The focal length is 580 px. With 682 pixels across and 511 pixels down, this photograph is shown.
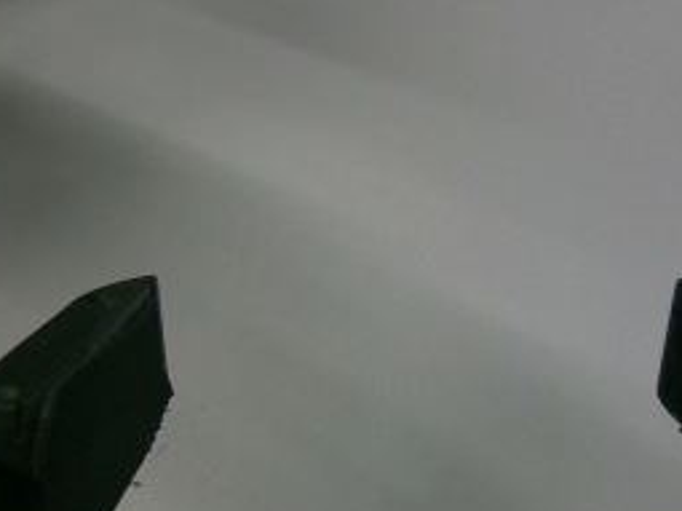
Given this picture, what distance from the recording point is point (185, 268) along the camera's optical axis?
0.24 m

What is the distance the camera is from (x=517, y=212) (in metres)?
0.24

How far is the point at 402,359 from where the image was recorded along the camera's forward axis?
20.5 cm

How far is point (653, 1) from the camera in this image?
12.73 inches

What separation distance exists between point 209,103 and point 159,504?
195 millimetres

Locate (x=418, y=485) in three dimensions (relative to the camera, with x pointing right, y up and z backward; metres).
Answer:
(0.024, -0.072, -0.179)

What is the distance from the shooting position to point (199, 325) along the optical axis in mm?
221

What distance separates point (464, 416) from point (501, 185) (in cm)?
10.6

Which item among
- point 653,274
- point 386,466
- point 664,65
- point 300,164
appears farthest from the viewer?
point 664,65

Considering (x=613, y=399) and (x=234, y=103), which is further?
(x=234, y=103)

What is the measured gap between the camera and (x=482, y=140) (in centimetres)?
26.8

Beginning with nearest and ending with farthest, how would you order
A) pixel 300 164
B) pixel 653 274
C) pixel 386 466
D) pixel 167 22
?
pixel 386 466 → pixel 653 274 → pixel 300 164 → pixel 167 22

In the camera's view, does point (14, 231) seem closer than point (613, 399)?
No

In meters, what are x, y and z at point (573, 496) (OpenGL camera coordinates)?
(0.071, -0.073, -0.172)

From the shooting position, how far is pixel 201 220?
25.2 centimetres

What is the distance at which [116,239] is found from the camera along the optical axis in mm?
250

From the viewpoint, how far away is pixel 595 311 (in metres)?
0.21

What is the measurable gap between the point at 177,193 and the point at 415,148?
110 mm

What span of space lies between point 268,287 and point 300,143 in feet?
0.27

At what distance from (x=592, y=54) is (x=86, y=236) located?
0.26 m

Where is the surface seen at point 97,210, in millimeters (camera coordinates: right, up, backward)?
(-108, 20, -261)

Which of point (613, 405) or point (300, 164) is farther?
point (300, 164)
